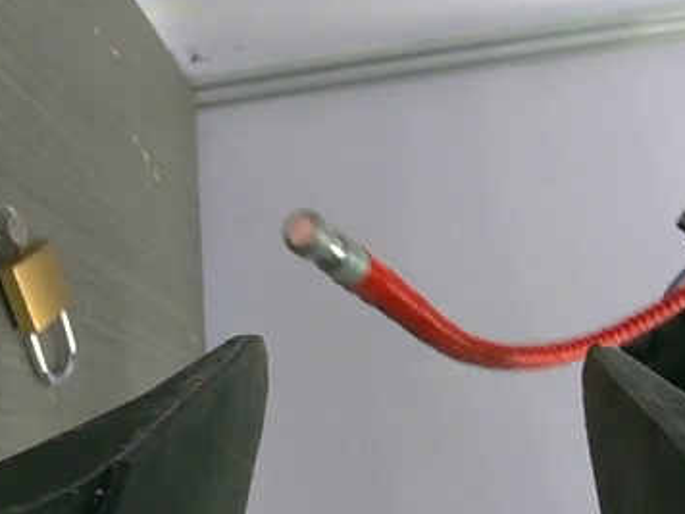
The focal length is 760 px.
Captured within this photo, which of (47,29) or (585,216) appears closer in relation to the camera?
(47,29)

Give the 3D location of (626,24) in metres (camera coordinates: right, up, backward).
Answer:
(0.324, 0.267, -0.834)

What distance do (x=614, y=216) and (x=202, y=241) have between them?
17.47 inches

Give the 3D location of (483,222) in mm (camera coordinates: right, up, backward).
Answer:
(154, 37, -810)

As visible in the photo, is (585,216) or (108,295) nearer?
(108,295)

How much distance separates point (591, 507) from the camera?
704 millimetres

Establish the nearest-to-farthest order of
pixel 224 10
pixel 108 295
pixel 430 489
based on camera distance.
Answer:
1. pixel 108 295
2. pixel 430 489
3. pixel 224 10

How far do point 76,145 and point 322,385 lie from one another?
355 mm

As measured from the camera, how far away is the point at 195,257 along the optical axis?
0.771 meters

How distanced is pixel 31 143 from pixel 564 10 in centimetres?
59.0

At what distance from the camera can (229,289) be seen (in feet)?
2.726

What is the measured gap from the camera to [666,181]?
0.789 metres

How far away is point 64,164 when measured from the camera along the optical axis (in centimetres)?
52.8

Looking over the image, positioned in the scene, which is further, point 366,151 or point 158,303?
point 366,151

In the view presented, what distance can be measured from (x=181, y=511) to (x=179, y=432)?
1.1 centimetres

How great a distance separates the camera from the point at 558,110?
0.835 meters

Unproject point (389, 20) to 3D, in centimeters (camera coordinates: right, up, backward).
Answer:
(5.2, 25.6, -82.2)

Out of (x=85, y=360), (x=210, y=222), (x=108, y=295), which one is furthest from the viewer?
(x=210, y=222)

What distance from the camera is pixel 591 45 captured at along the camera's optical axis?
84.3cm

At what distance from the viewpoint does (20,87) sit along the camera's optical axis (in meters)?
0.489

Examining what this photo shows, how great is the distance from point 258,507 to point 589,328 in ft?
1.245

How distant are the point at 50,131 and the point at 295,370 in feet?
1.207

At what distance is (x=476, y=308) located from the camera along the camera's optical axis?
782 mm
